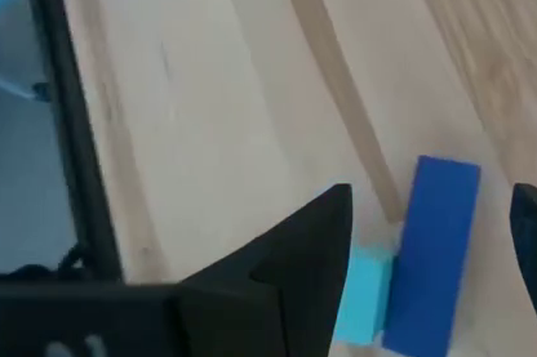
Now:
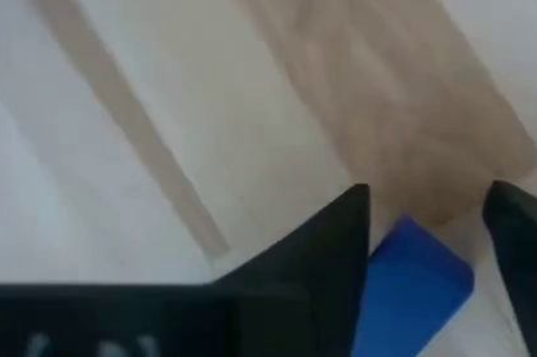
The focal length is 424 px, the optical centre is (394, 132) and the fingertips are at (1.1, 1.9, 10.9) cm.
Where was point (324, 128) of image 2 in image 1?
[495, 146]
